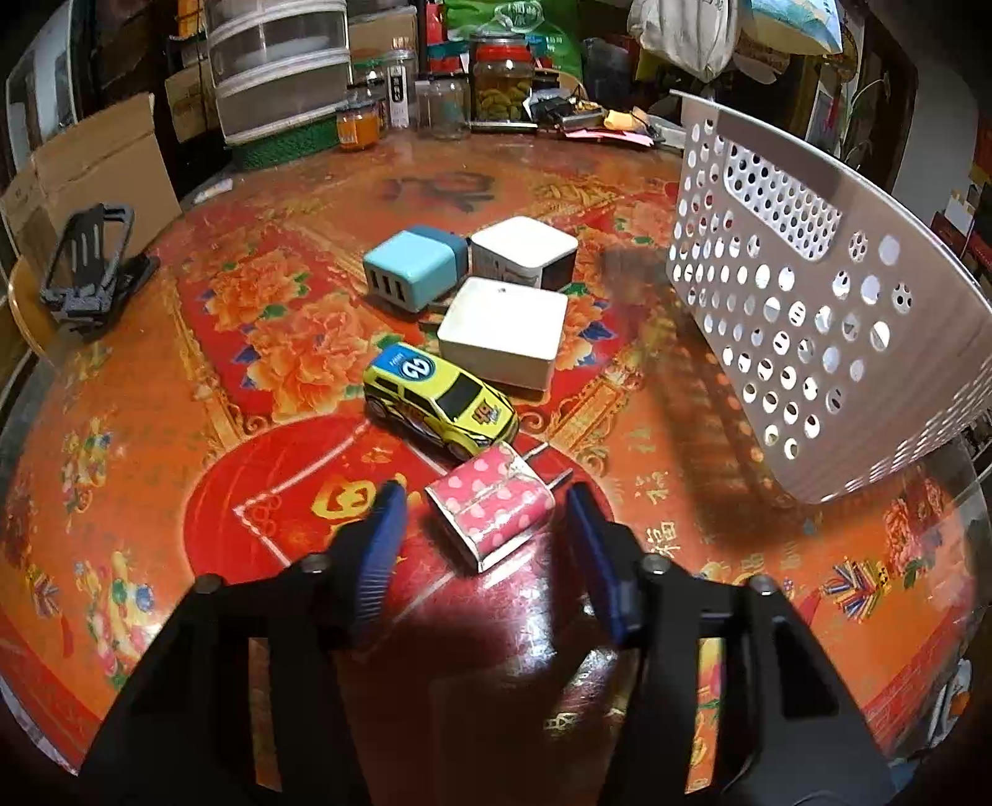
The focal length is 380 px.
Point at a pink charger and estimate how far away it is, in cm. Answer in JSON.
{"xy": [493, 515], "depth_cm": 10.2}
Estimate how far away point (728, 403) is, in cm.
16.5
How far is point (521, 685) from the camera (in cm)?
9.5
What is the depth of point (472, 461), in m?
0.113
